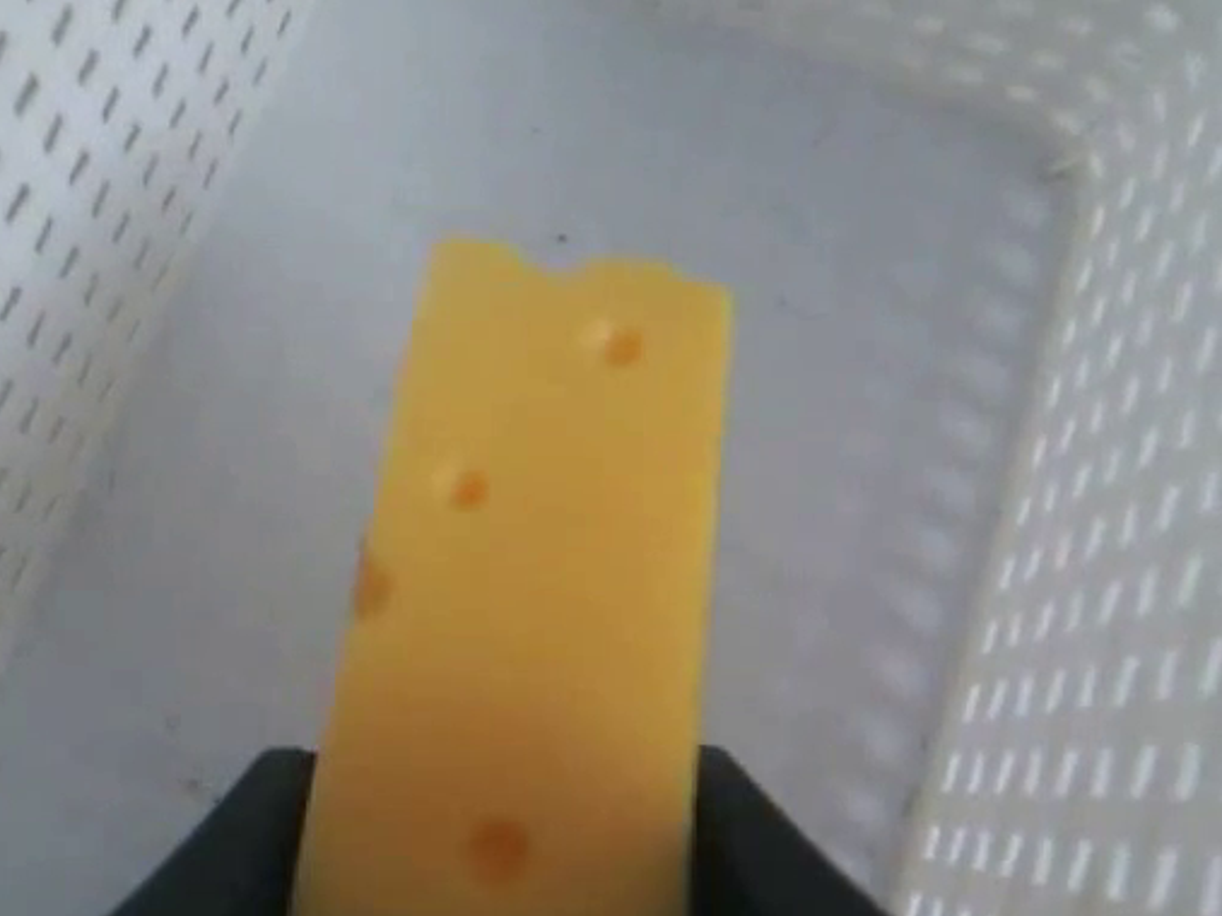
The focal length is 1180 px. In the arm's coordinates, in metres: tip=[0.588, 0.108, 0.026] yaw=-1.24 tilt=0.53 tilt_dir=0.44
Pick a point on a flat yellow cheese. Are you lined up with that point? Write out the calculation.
Flat yellow cheese: at (536, 531)
Spot straight below the gripper: (499, 839)
Gap right in the picture ≈ 0.003 m
Gap up in the picture ≈ 0.028 m
Picture right, in the arm's axes = (cos(yaw), sin(yaw)) = (cos(-1.24), sin(-1.24)) = (0.325, -0.946)
Picture up, in the arm's axes = (-sin(yaw), cos(yaw)) = (0.946, 0.325)
Move = gap right × picture right + gap up × picture up = 0.003 × (0.325, -0.946) + 0.028 × (0.946, 0.325) = (0.027, 0.006) m
Target = tip + move = (0.588, 0.108) + (0.027, 0.006) = (0.615, 0.114) m
Distance to move = √(0.027² + 0.006²) = 0.028 m
Lined up (within 0.02 m)? 0.028 ≥ 0.02, so no
